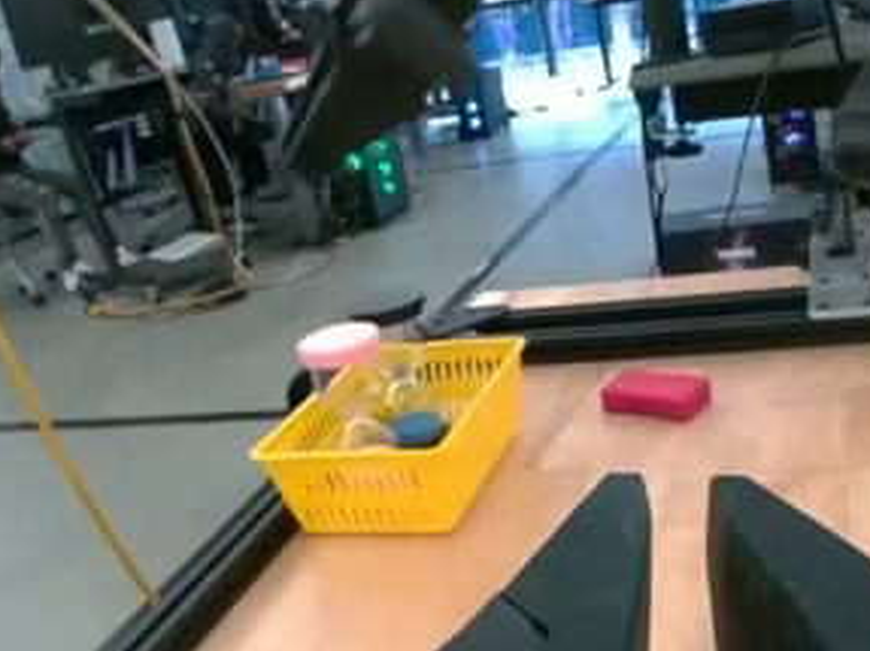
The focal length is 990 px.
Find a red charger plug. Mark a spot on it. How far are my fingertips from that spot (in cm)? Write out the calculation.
Where the fingertips would meet: at (672, 508), depth ≈ 11.0 cm
Red charger plug: at (650, 392), depth ≈ 60.8 cm
Forward = object depth - fingertip depth = 60.8 - 11.0 = 49.8 cm
Right of the fingertips ≈ 3.3 cm
Down from the fingertips ≈ 1.5 cm
Distance = √(forward² + right² + down²) = √(49.8² + 3.3² + 1.5²) = 49.9 cm
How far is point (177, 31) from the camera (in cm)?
409.5
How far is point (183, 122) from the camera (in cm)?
404.0
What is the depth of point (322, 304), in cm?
379.0
